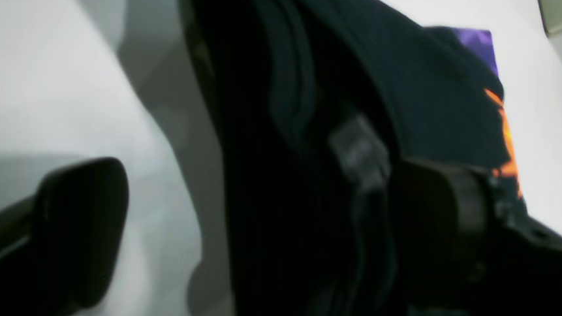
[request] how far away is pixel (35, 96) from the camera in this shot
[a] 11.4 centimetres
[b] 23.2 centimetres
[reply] [a] 11.4 centimetres
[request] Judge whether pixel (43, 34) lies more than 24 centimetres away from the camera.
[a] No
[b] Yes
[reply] [a] No
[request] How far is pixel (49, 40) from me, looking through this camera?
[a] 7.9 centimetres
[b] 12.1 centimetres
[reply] [b] 12.1 centimetres
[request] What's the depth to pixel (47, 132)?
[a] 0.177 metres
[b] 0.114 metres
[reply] [b] 0.114 metres
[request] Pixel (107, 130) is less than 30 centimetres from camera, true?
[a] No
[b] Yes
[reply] [b] Yes
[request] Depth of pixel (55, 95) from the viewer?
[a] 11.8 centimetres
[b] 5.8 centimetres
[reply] [a] 11.8 centimetres
